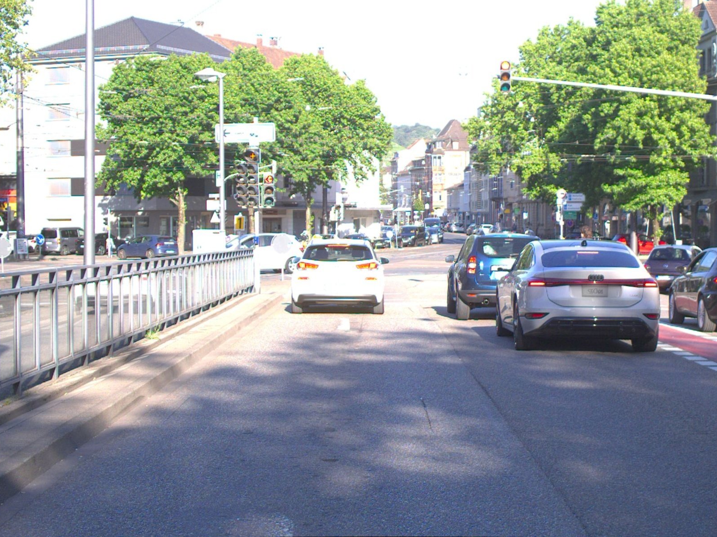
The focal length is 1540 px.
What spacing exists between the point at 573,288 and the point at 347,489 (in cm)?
1088

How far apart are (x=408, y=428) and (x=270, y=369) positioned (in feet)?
17.2

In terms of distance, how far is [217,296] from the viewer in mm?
25230

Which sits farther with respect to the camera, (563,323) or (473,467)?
(563,323)

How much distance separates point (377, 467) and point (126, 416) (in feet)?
9.80

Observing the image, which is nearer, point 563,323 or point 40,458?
point 40,458

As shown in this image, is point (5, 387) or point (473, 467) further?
point (5, 387)

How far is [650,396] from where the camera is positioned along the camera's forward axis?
1488cm

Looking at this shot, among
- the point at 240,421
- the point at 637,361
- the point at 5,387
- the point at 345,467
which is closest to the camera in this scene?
the point at 345,467

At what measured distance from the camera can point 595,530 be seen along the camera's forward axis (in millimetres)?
8181

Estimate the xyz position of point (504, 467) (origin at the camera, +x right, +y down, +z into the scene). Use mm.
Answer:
(977, 1326, 10277)

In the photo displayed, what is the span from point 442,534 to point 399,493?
1.23m

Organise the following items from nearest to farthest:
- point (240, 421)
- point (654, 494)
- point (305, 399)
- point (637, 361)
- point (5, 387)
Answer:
point (654, 494)
point (5, 387)
point (240, 421)
point (305, 399)
point (637, 361)

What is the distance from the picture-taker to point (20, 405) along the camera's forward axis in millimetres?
11578

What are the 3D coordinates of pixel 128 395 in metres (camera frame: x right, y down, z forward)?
(-2.00, 1.10, 13.38)

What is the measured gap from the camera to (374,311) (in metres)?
30.0

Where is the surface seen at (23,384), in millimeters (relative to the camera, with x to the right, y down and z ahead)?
(-2589, 891, 11907)

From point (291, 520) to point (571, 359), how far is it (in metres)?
11.3

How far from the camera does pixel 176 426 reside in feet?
40.2

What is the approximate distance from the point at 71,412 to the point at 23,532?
399cm

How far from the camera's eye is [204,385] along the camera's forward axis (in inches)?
609

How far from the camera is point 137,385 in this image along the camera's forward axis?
14.0 meters

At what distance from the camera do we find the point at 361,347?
20641 mm
